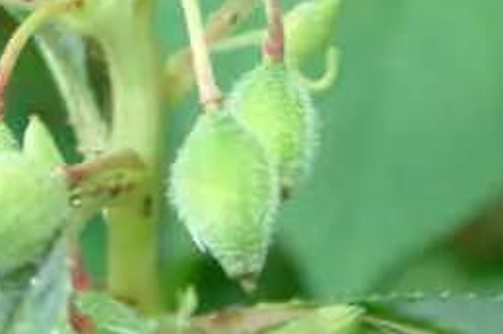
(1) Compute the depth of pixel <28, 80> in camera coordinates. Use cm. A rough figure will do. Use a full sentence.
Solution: From the viewpoint of this photo, pixel <28, 80> is 60 centimeters away.
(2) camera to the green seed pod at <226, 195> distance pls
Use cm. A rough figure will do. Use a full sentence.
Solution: The estimated depth of the green seed pod at <226, 195> from the camera is 32 centimeters.
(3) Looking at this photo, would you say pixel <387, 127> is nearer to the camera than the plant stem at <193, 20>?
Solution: No.
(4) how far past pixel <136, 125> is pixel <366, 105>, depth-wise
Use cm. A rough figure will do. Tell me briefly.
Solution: The range offset of pixel <366, 105> beyond pixel <136, 125> is 18 centimeters.
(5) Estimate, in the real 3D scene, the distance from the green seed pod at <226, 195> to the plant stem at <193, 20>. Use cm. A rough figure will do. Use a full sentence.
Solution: A straight line from the green seed pod at <226, 195> to the plant stem at <193, 20> would be 2 centimeters long.
